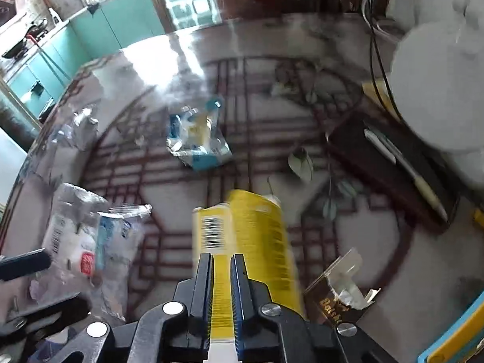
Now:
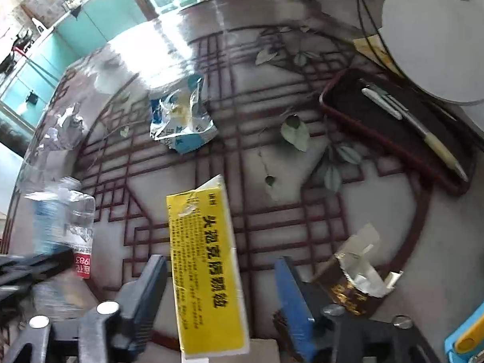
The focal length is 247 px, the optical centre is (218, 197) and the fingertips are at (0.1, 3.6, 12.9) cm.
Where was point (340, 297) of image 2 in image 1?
[327, 309]
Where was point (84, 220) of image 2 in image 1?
[96, 221]
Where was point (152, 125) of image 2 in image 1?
[169, 139]
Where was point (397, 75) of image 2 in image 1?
[396, 120]
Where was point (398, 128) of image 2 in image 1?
[392, 169]
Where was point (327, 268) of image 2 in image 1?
[317, 283]
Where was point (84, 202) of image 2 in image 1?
[98, 204]
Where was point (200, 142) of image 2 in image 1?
[216, 163]
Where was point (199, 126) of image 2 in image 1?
[215, 148]
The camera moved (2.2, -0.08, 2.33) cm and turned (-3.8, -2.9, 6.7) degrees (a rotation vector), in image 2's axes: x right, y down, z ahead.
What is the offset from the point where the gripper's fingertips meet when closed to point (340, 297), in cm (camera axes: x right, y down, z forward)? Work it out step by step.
Same point in image 1: (327, 309)
Lens distortion: too large to triangulate
Depth by eye ≈ 12.3 cm
Right of the camera ≈ 7.2 cm
Down from the camera ≈ 5.9 cm
Offset = (right, down, depth) − fingertips = (7.2, 5.9, 12.3) − (0.1, 3.6, 12.9) = (7.1, 2.3, -0.6) cm
Between the fingers? no
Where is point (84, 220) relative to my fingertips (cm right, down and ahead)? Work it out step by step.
Same point in image 1: (96, 221)
Lens distortion: too large to triangulate
Depth by eye ≈ 21.2 cm
Right of the camera ≈ -12.9 cm
Down from the camera ≈ 2.2 cm
Offset = (right, down, depth) − fingertips = (-12.9, 2.2, 21.2) − (0.1, 3.6, 12.9) = (-13.0, -1.4, 8.3) cm
Between the fingers? no
